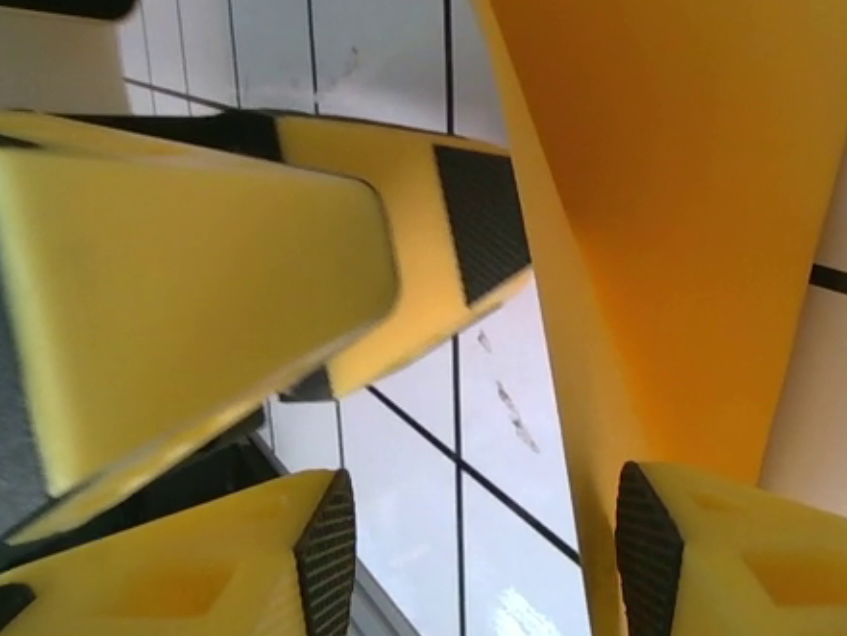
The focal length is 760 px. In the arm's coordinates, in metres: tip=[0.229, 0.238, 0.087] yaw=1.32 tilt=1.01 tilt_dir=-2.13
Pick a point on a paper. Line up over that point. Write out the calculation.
Paper: at (663, 83)
Spot straight below the gripper: (844, 364)
Offset right in the image ≈ -0.038 m
Offset up in the image ≈ 0.049 m
Image right, in the arm's axes = (cos(yaw), sin(yaw)) = (cos(1.32), sin(1.32)) = (0.248, 0.969)
Image up, in the arm's axes = (-sin(yaw), cos(yaw)) = (-0.969, 0.248)
Move = offset right × image right + offset up × image up = -0.038 × (0.248, 0.969) + 0.049 × (-0.969, 0.248) = (-0.057, -0.025) m
Goal = tip + move = (0.229, 0.238) + (-0.057, -0.025) = (0.172, 0.213) m
Distance to move = √((-0.057)² + (-0.025)²) = 0.062 m
Lined up before the move (within 0.02 m)? 0.062 ≥ 0.02, so no
